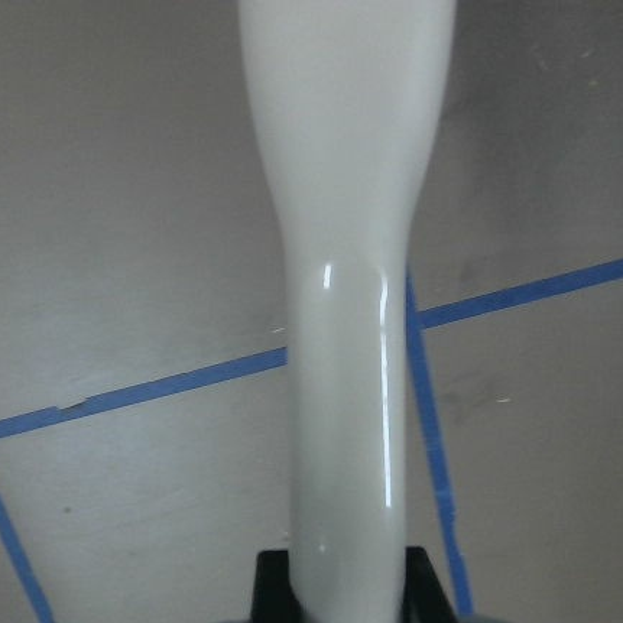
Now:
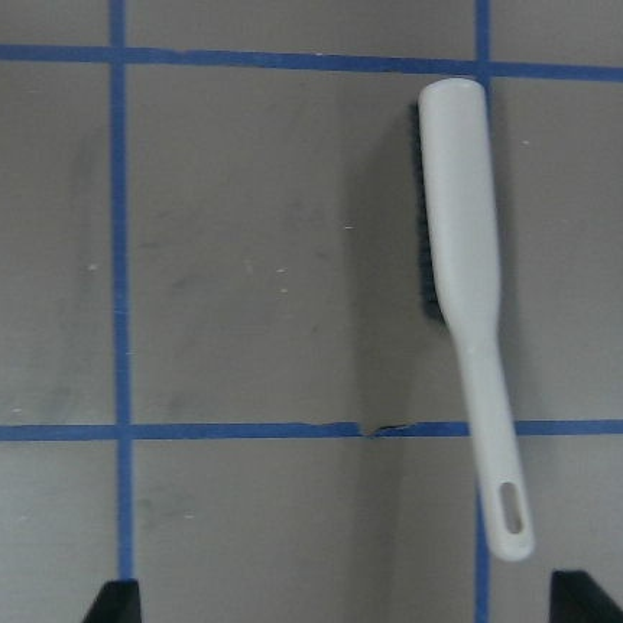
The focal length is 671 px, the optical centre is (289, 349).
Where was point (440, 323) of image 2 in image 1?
out of view
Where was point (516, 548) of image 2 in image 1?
out of view
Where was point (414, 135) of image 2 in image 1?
out of view
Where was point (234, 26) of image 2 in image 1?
out of view
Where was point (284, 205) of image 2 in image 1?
out of view
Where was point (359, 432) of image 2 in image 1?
out of view
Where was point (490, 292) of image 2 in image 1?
out of view
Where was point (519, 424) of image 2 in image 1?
out of view
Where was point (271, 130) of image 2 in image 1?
out of view
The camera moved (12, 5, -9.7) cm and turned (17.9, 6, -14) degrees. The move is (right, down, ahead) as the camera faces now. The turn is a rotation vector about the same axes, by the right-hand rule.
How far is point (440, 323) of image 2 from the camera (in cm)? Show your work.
Same point in image 1: out of view, so can't triangulate
Depth by eye ~ 44.3 cm
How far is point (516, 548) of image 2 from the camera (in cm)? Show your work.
Same point in image 1: out of view, so can't triangulate
Depth by eye ~ 36.0 cm
